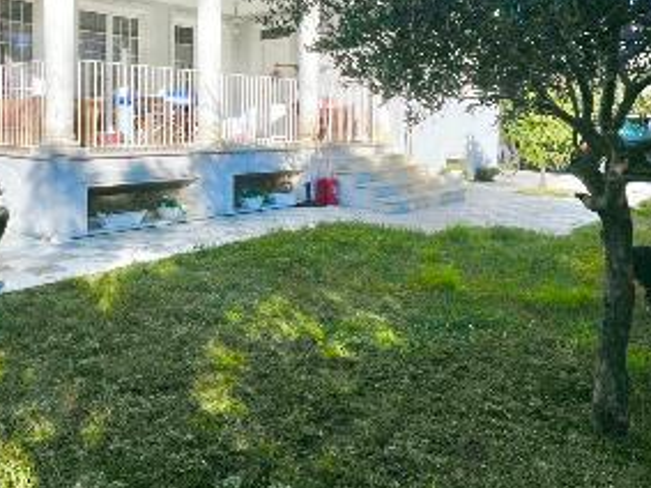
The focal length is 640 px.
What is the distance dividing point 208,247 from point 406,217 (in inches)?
159

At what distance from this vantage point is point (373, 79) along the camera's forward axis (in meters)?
3.78

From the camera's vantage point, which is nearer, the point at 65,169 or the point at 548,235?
the point at 65,169

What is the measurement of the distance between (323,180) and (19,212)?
520cm

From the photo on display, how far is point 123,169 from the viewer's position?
8065mm

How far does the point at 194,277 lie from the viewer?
610 cm

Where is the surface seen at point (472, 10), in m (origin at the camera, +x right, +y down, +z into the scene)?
(0.65, -1.08, 3.00)

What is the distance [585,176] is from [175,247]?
15.7 ft

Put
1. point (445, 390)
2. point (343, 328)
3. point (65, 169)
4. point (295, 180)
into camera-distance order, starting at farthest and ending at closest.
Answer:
point (295, 180) → point (65, 169) → point (343, 328) → point (445, 390)

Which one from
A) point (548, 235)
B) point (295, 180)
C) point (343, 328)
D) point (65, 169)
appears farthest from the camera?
point (295, 180)

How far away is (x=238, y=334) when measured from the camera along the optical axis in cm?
478

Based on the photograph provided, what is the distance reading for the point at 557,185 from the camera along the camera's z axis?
15646 millimetres

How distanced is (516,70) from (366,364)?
2.13 m

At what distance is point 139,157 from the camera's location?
8242 millimetres

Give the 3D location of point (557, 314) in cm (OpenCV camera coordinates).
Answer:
(176, 50, 581)

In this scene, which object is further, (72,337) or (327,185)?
(327,185)

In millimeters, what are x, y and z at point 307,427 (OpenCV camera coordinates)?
(-140, 932, 3618)

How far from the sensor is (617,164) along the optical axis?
356 cm

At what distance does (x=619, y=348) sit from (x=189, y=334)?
2598 millimetres

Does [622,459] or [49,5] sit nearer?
[622,459]

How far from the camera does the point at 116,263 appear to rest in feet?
21.4

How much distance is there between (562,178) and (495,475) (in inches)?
586

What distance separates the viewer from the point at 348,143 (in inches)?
465
